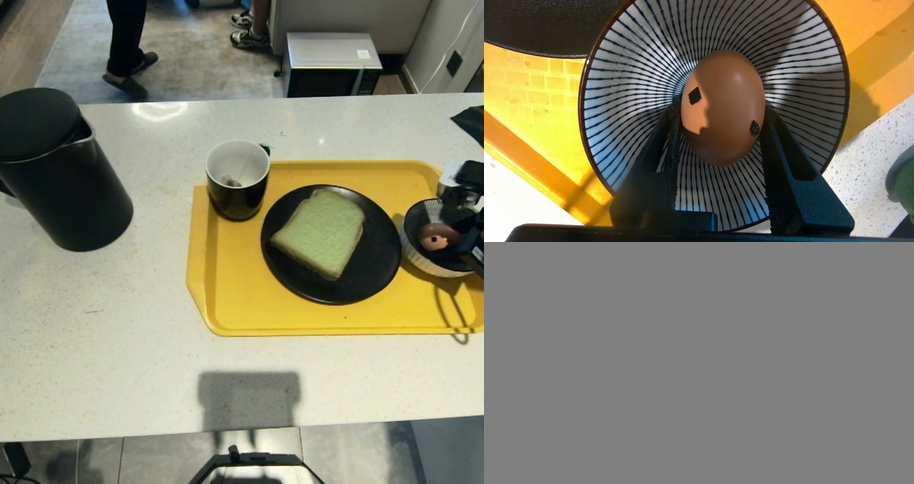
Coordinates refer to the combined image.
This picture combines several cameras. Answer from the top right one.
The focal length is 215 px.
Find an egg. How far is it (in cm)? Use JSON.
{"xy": [723, 107], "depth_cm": 8.8}
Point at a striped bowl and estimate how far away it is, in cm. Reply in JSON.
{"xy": [625, 101], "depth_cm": 10.6}
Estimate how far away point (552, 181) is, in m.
0.144
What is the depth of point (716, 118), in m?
0.089
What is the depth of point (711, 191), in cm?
12.6
